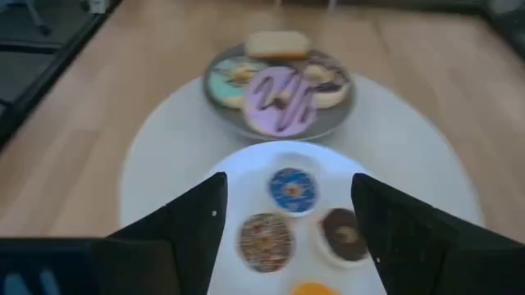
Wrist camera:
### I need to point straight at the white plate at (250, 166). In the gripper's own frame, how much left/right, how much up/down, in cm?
Aligning the claw with the white plate at (250, 166) in the gripper's frame takes 2.2 cm to the left and 5.9 cm down.

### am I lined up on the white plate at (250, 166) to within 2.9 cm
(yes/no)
No.

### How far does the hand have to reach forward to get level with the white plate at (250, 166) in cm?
The forward offset of the white plate at (250, 166) from the gripper's fingertips along the gripper's pointing direction is 14.9 cm.

